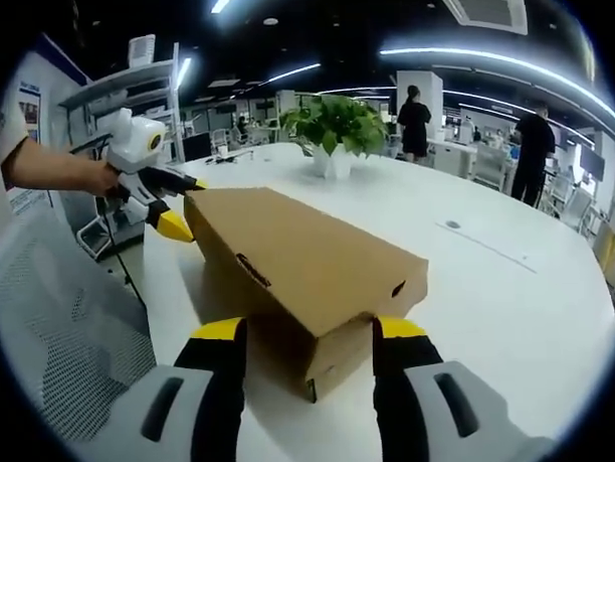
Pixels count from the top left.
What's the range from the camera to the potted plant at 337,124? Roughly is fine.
0.6 m

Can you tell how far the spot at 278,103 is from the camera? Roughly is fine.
5.7 m

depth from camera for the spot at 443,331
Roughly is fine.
0.2 m

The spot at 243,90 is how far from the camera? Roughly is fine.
5.5 m

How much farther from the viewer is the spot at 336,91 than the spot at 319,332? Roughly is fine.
5.2 m

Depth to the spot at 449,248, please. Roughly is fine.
0.3 m

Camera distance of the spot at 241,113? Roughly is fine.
5.8 m

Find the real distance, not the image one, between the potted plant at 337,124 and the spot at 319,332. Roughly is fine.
0.6 m

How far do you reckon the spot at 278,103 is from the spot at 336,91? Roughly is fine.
1.8 m

